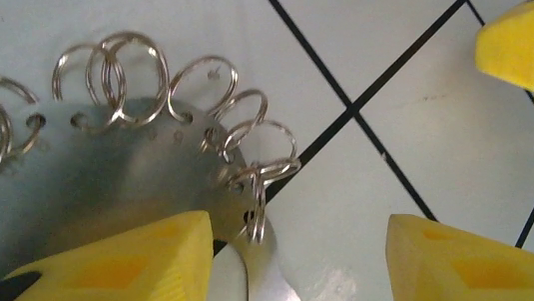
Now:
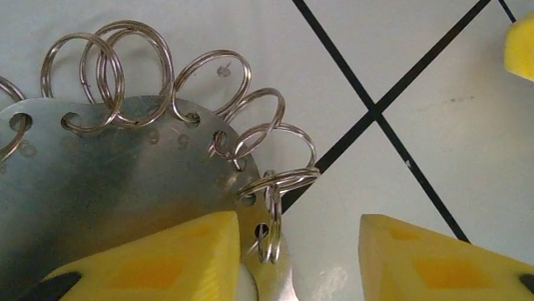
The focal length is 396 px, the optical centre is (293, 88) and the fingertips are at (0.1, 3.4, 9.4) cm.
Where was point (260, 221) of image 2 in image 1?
[248, 208]
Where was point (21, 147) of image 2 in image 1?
[36, 143]
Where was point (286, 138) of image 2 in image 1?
[270, 133]
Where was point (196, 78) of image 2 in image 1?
[188, 81]
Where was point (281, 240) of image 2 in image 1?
[266, 225]
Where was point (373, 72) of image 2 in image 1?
[351, 73]
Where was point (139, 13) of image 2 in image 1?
[137, 24]
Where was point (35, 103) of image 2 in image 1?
[47, 105]
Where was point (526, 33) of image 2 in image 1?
[494, 35]
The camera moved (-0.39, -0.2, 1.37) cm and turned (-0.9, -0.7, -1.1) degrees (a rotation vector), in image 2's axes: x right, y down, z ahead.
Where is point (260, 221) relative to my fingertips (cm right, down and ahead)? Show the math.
Same point in image 1: (248, 208)
Lens distortion: small
With the camera's turn undone = (248, 208) rotated by (0.9, 0.7, 1.1) degrees = (251, 200)
Parallax in y = 200 - 221 = -21 px
Pixels from centre = 200 - 88 = 112 px
Depth = (focal length * move down - pixels from centre * move ahead) / parallax = (396 * (-0.2) - 112 * 1.37) / (-21) = (-79.2 - 153.44) / (-21) = -232.64 / (-21) = 11.1 cm
Right of the camera = (x - centre x) * depth / focal length = (260 - 293) * 11.1 / 396 = -0.9 cm
Down from the camera = (y - centre y) * depth / focal length = (221 - 88) * 11.1 / 396 = 3.7 cm
From the fingertips = (right, down, depth) - fingertips = (-0.9, 3.7, 11.1) - (0.1, 3.4, 9.4) = (-1.0, 0.3, 1.7) cm
Between the fingers? maybe
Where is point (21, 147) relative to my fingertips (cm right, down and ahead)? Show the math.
Same point in image 1: (36, 143)
Lens distortion: small
With the camera's turn undone = (36, 143) rotated by (0.9, 0.7, 1.1) degrees = (42, 131)
Parallax in x = 42 - 21 = 21 px
Pixels from centre = 42 - 293 = -251 px
Depth = (focal length * move right - pixels from centre * move ahead) / parallax = (396 * (-0.39) - (-251) * 1.37) / 21 = (-154.44 - (-343.87)) / 21 = 189.43 / 21 = 9.0 cm
Right of the camera = (x - centre x) * depth / focal length = (21 - 293) * 9.0 / 396 = -6.2 cm
Down from the camera = (y - centre y) * depth / focal length = (147 - 88) * 9.0 / 396 = 1.3 cm
From the fingertips = (right, down, depth) - fingertips = (-6.2, 1.3, 9.0) - (0.1, 3.4, 9.4) = (-6.3, -2.1, -0.4) cm
Between the fingers? no
